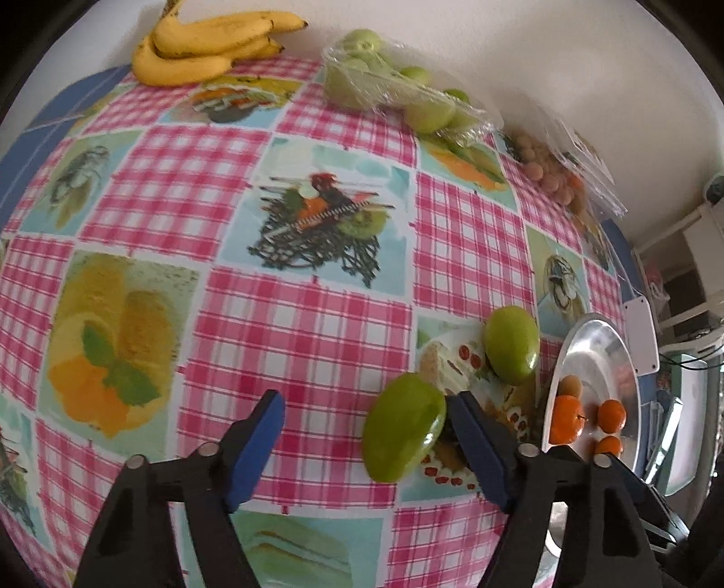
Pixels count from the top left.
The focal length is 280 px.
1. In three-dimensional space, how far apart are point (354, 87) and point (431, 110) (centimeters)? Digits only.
7.3
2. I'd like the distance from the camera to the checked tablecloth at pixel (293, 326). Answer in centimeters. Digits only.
14.7
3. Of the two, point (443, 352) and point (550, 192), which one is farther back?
point (550, 192)
